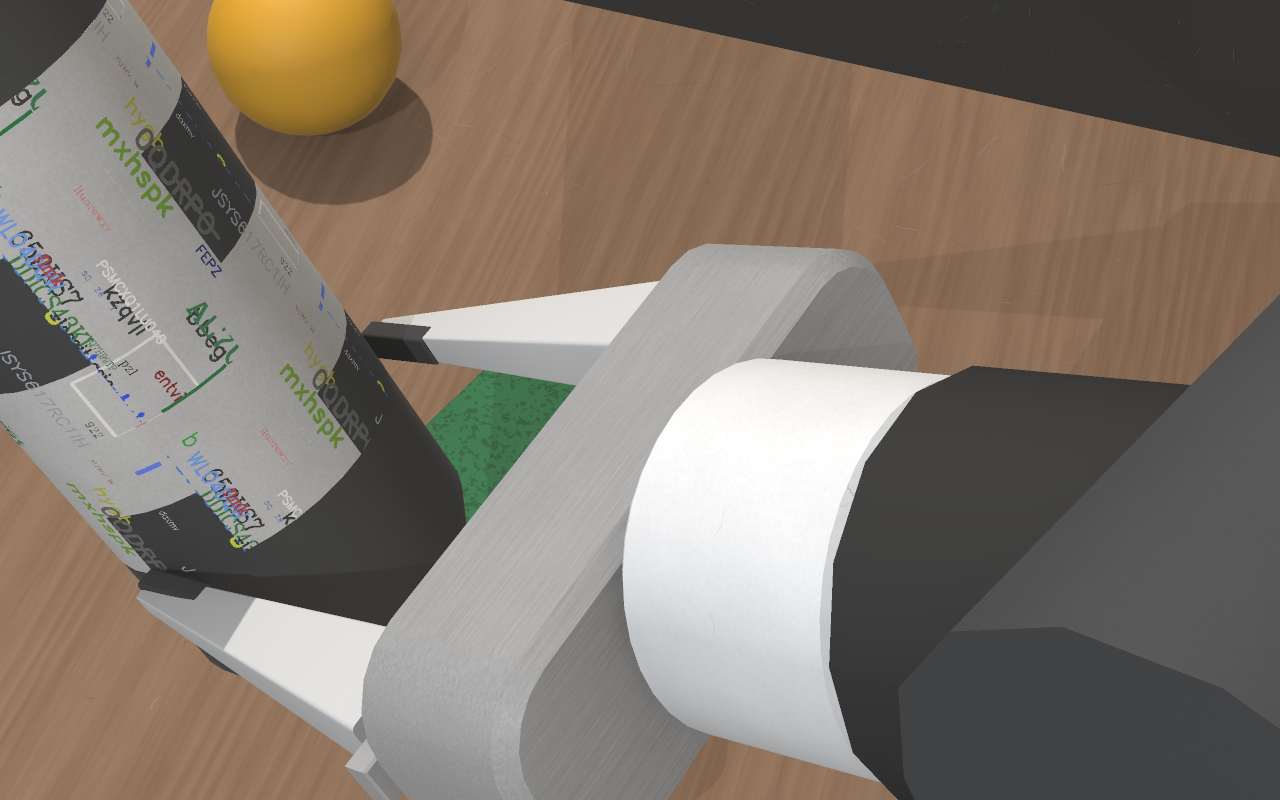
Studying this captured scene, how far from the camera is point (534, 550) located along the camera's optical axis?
1.042 feet

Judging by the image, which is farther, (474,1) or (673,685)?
(474,1)

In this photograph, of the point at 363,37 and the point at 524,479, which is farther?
the point at 363,37

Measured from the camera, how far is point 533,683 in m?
0.298

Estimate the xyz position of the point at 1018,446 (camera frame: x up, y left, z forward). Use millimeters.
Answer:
(-7, -55, 266)

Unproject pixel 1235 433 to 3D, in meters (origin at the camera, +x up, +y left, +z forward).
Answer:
(-0.004, -0.075, 0.232)

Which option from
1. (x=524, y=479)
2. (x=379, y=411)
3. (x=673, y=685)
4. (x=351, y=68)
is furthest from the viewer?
(x=351, y=68)

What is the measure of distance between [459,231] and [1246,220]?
32.7 centimetres

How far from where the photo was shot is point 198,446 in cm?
38.8

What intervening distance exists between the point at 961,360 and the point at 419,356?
0.332m

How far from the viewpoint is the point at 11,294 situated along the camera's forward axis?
36.2 cm

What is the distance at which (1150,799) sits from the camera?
0.221 m

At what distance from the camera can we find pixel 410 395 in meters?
0.701

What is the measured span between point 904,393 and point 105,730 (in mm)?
402

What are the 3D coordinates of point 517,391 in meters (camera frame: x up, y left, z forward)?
(0.003, 0.044, 0.657)

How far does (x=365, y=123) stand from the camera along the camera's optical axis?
793 millimetres

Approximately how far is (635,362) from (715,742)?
29.3cm

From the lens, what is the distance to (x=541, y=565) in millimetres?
314

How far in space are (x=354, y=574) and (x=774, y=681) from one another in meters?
0.154

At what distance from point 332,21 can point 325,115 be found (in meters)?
0.039

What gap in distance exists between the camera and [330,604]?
1.368 feet

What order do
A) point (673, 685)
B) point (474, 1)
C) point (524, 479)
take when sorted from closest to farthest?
point (673, 685), point (524, 479), point (474, 1)

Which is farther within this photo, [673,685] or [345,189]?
[345,189]
